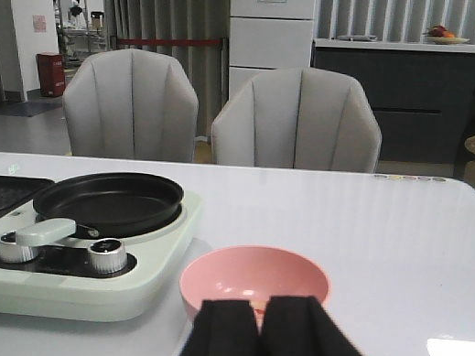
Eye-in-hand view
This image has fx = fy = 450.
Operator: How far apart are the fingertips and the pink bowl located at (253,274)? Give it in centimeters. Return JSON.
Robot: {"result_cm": 32.6}
